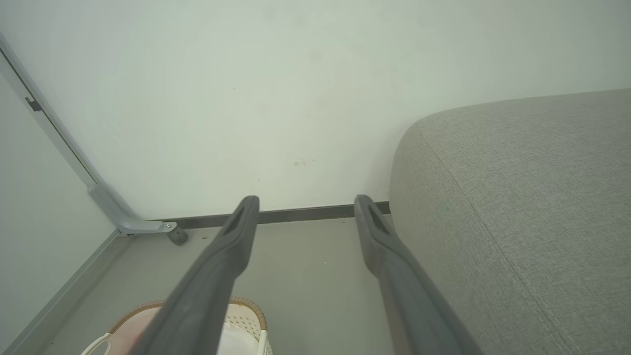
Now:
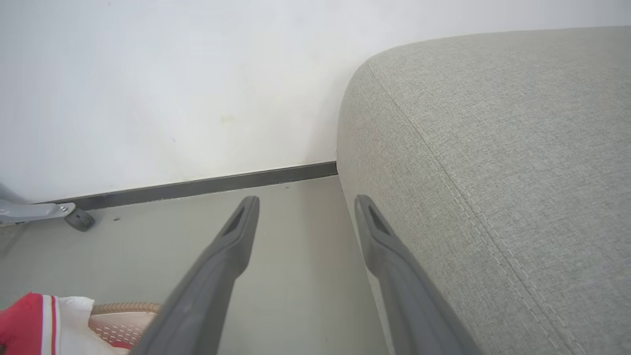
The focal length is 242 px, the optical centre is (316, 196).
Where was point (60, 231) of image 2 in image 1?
[162, 244]
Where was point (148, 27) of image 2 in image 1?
[256, 101]
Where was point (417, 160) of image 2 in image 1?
[453, 200]
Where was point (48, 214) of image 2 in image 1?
[157, 229]
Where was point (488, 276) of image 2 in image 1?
[500, 278]
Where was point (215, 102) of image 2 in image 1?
[295, 151]
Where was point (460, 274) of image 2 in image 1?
[482, 279]
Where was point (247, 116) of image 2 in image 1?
[317, 162]
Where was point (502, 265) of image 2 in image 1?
[509, 270]
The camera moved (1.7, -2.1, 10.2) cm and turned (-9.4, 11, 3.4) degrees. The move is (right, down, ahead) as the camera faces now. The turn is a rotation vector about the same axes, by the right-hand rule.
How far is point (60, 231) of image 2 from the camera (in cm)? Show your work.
In image 1: (162, 244)
Lens distortion: too large to triangulate
Estimated depth ≈ 60.0 cm
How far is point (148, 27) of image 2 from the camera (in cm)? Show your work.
In image 1: (256, 101)
Lens distortion: too large to triangulate
Estimated depth ≈ 36.9 cm
